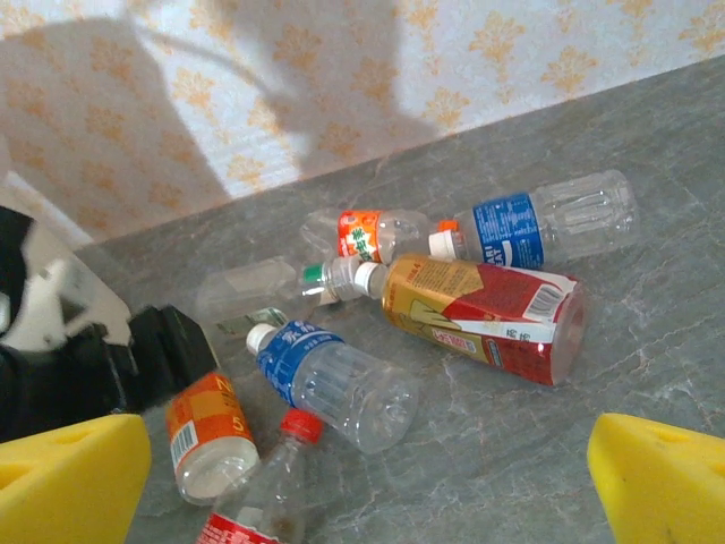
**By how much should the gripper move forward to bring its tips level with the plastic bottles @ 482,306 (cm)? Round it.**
19 centimeters.

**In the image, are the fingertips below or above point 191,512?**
Above.

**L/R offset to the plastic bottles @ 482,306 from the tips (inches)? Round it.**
Right by 3 inches.

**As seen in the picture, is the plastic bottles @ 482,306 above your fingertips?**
Yes.

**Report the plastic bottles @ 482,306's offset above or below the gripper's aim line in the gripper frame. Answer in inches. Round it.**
Down by 3 inches.

